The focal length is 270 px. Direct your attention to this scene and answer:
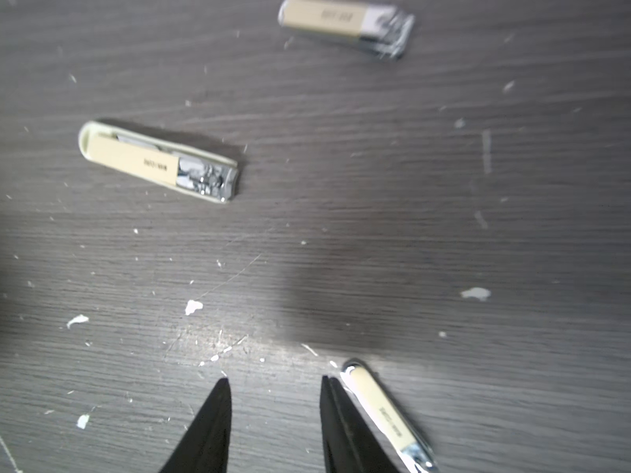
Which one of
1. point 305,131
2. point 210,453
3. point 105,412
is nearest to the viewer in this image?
point 210,453

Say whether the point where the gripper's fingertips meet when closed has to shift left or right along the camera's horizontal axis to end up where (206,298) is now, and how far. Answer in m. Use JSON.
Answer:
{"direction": "left", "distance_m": 0.048}

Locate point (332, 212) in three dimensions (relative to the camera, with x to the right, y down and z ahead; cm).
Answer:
(0.7, -1.0, 12.7)

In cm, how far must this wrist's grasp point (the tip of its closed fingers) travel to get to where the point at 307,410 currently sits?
5.4

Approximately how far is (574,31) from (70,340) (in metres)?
0.282

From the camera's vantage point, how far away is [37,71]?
0.427 feet

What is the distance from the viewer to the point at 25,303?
14.5 cm

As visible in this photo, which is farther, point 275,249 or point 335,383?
point 275,249

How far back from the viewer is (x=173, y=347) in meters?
0.140

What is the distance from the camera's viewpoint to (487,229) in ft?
0.403

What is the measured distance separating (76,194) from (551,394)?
253mm

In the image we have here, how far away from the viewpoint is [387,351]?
0.131 metres

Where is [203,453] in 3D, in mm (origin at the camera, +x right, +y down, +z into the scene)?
(-28, 51, 63)

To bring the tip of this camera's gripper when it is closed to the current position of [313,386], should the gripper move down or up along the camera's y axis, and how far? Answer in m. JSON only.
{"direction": "down", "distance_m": 0.021}

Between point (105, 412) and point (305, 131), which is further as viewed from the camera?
point (105, 412)

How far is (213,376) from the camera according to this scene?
5.50 inches

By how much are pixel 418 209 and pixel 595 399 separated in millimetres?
105

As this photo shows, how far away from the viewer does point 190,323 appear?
0.452 feet

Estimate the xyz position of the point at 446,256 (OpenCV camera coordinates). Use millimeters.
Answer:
(57, 8, 125)

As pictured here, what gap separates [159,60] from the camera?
0.410ft

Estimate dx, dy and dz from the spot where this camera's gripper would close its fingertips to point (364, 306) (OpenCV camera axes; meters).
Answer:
(0.033, -0.020, 0.036)

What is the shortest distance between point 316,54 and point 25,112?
0.165 m

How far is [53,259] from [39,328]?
0.044 meters

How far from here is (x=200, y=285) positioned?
0.135 metres

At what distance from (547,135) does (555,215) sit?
30 millimetres

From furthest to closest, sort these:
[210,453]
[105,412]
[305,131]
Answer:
[105,412] → [305,131] → [210,453]
